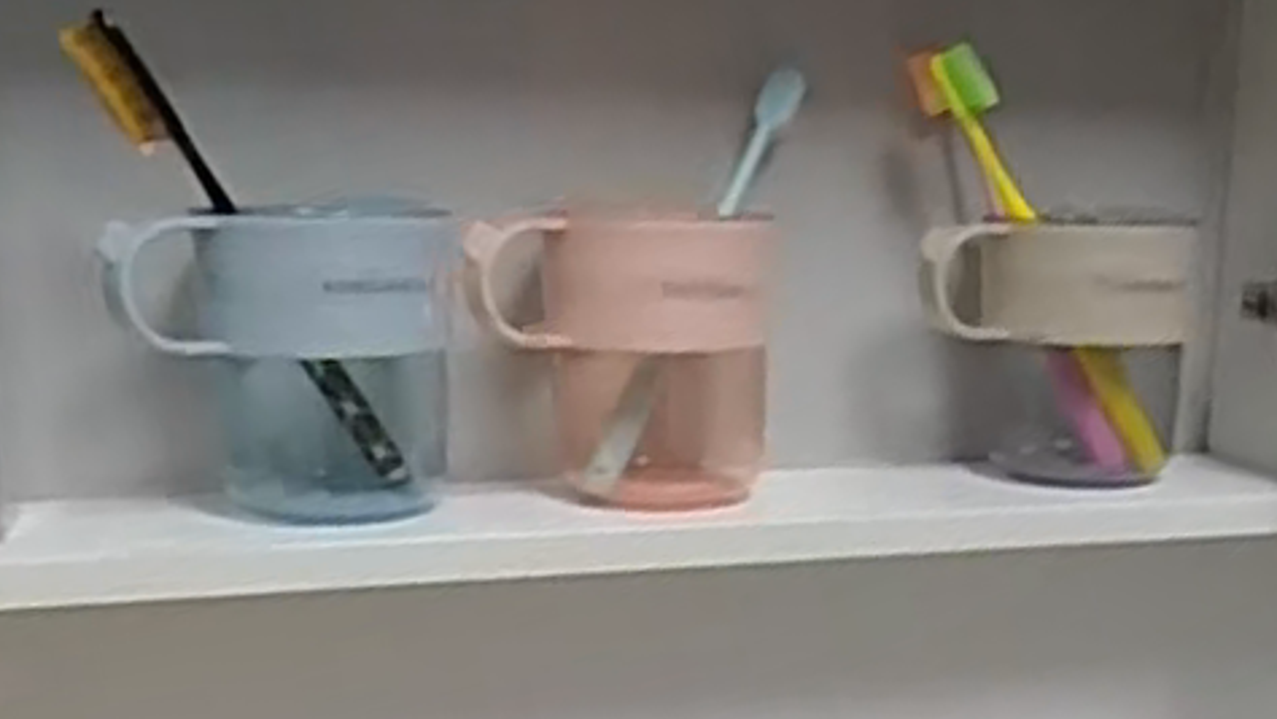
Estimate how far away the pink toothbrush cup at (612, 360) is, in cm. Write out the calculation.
Edges: (465, 284), (770, 284)
Real size parallel to the image plane ~ 11.0 cm
Apparent size = 770 - 465 = 305 px
Focal length ~ 1690 px
Depth = focal length * real size / apparent size = 1690 * 11.0 / 305 = 61.0 cm
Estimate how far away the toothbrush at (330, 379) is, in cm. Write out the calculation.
Edges: (82, 24), (405, 481)
Real size parallel to the image plane ~ 18.5 cm
Apparent size = sqrt((405 - 82)**2 + (481 - 24)**2) = 560 px
Depth = focal length * real size / apparent size = 1690 * 18.5 / 560 = 55.8 cm
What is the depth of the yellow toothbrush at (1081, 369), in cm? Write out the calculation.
Edges: (936, 50), (1137, 477)
Real size parallel to the image plane ~ 18.5 cm
Apparent size = sqrt((1137 - 936)**2 + (477 - 50)**2) = 472 px
Depth = focal length * real size / apparent size = 1690 * 18.5 / 472 = 66.2 cm
